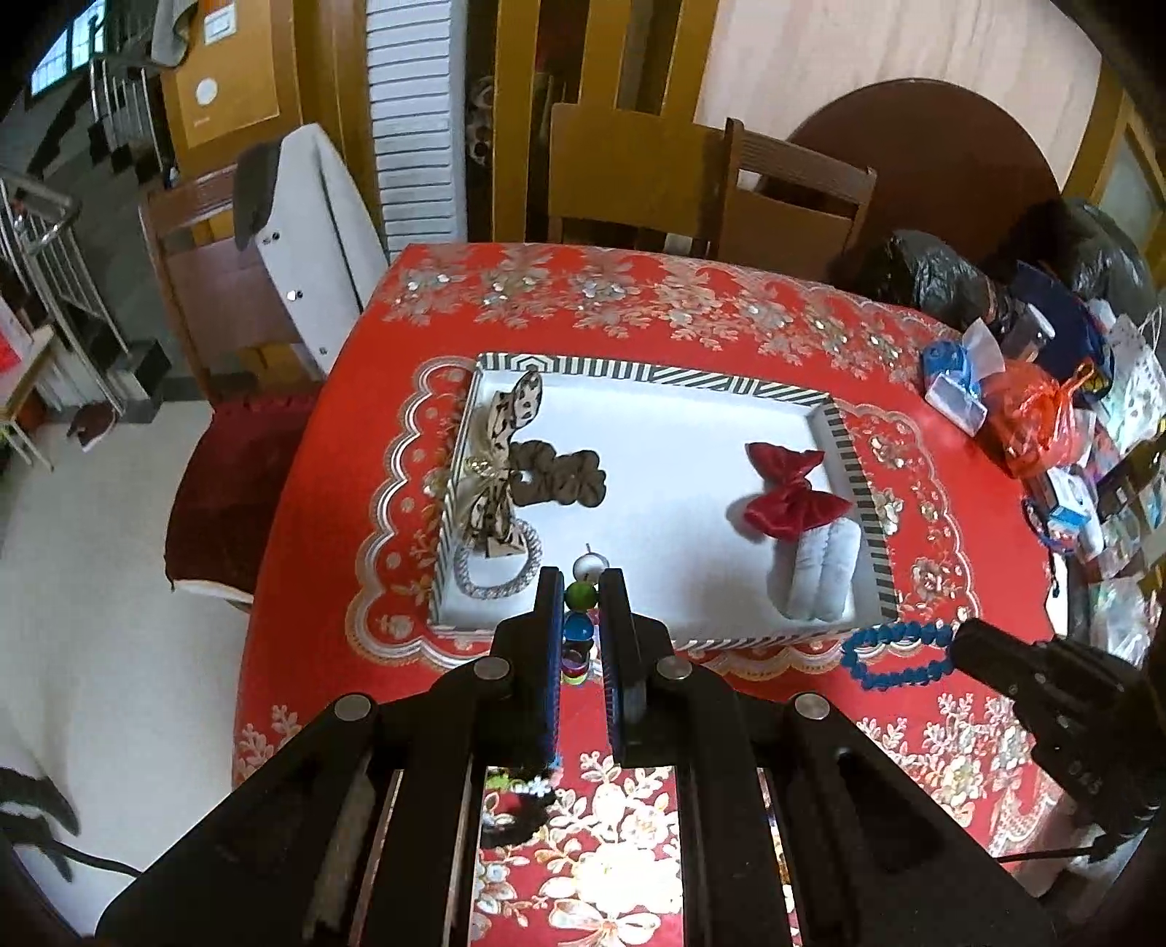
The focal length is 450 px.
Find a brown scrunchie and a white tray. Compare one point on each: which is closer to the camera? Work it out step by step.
Brown scrunchie: pixel (573, 478), depth ≈ 32.4 cm
White tray: pixel (670, 435), depth ≈ 37.2 cm
Depths: 32.4 < 37.2
Closer to the camera: brown scrunchie
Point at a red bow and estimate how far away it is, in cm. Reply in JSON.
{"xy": [791, 508], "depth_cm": 31.5}
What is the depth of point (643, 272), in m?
0.523
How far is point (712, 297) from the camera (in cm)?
51.0
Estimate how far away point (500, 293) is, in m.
0.469
